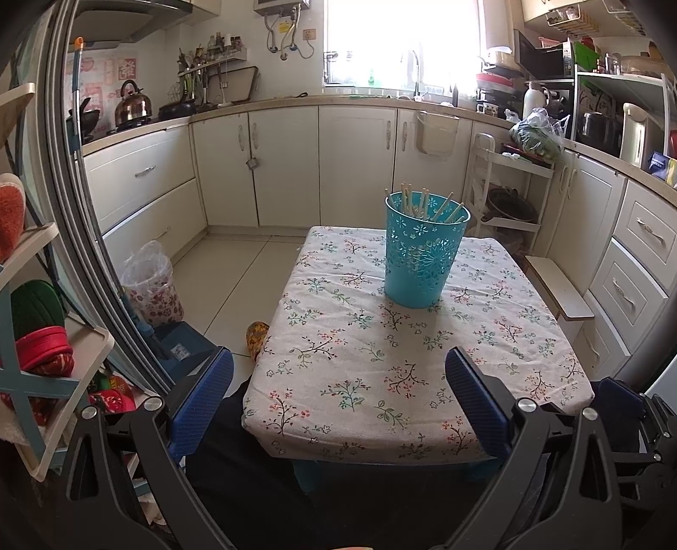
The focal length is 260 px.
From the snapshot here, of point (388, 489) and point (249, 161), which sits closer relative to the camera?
point (388, 489)

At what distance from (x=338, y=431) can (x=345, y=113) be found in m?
1.23

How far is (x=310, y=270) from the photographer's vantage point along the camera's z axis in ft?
1.61

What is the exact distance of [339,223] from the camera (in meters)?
1.41

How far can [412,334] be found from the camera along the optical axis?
1.211 feet

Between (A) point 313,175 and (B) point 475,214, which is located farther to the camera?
(A) point 313,175

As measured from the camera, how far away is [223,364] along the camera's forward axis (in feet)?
0.33

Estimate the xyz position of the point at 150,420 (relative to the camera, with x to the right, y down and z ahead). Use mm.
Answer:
(-56, 44, 54)

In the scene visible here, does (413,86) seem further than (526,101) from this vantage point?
Yes

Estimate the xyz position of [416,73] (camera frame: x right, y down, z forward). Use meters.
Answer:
(0.518, -1.338, 1.313)

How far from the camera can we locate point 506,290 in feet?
1.47

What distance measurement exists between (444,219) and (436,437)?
32.7cm

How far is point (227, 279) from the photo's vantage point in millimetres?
1189

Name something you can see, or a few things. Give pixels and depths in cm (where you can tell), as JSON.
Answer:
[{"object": "floral cloth", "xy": [383, 364], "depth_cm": 32.3}, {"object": "lined bin", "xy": [152, 284], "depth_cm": 76.3}, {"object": "shelf rack", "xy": [56, 387]}, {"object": "turquoise cut-out basket", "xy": [421, 252], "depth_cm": 34.8}]

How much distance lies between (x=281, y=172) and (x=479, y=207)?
3.242 ft

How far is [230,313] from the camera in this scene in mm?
1008

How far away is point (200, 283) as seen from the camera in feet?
3.80

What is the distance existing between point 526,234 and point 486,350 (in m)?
1.10
